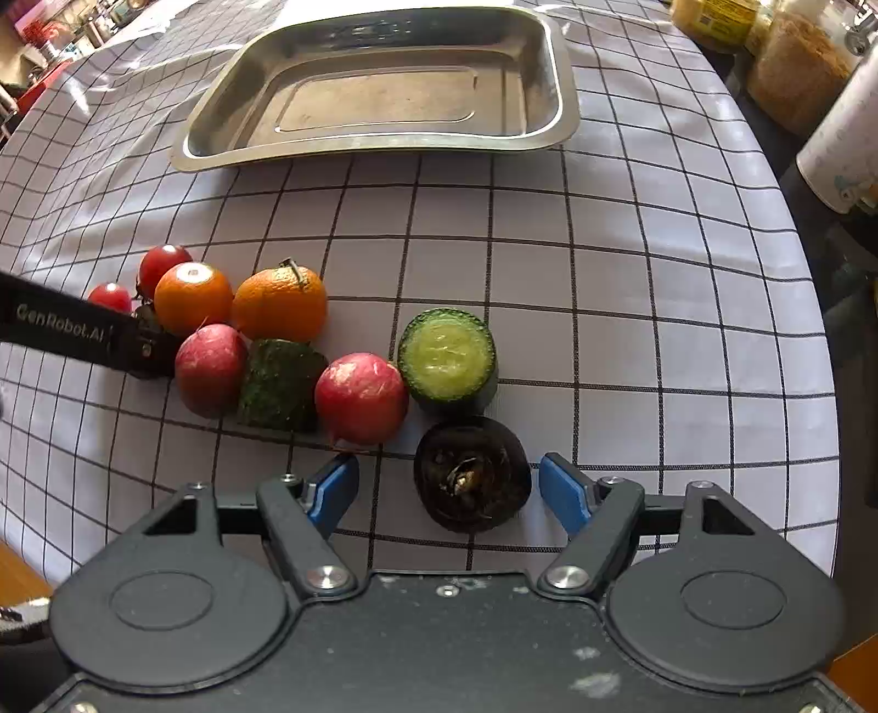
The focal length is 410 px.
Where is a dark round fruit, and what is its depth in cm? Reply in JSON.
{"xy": [471, 464], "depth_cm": 12.6}
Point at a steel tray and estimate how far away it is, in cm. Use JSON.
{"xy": [473, 75], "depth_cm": 24.0}
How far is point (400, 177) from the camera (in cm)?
21.3
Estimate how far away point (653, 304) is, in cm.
18.3
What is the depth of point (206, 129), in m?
0.21
